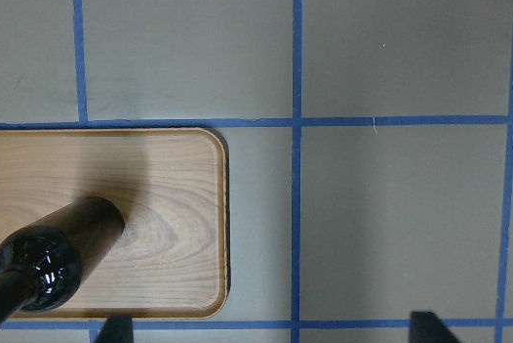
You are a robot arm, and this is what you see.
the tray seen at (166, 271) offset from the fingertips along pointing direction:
36.3 cm
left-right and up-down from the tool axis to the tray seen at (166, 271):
left 9.1 cm, down 11.1 cm
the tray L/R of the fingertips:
left
